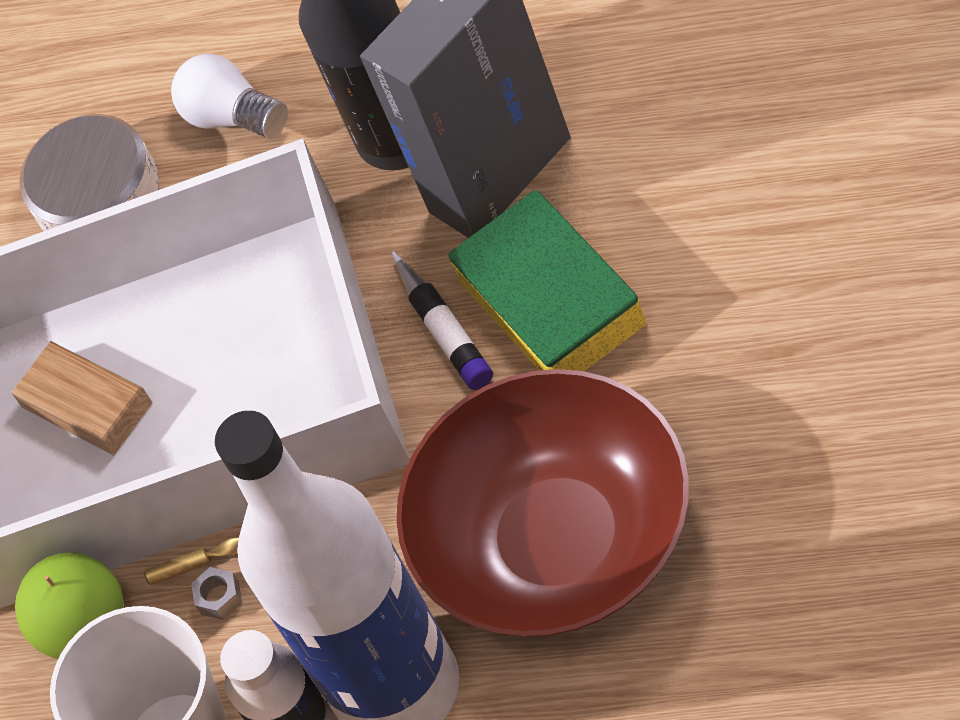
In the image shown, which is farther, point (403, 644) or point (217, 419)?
point (217, 419)

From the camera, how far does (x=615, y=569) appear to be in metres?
1.71

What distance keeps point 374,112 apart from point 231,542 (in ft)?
0.92

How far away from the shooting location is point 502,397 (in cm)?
174.9

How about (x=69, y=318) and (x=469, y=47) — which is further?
(x=69, y=318)

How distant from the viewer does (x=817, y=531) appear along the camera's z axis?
170.0cm

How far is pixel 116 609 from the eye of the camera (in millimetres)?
1740

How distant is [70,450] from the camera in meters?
1.84

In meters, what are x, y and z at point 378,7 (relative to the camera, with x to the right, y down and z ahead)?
(-0.061, -0.210, 1.779)

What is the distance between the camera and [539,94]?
1820mm

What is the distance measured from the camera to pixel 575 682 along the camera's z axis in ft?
5.54

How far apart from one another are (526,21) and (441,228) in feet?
0.53

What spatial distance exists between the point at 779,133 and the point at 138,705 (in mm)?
525

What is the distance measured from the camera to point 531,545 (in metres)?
1.73

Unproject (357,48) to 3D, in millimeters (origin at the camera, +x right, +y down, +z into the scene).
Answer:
(-73, -186, 1783)

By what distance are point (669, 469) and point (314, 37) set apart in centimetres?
33.9

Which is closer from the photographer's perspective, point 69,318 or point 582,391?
point 582,391

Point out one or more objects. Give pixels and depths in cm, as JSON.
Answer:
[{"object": "can", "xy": [85, 169], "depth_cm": 190.5}, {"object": "bowl", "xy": [542, 502], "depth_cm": 174.5}]
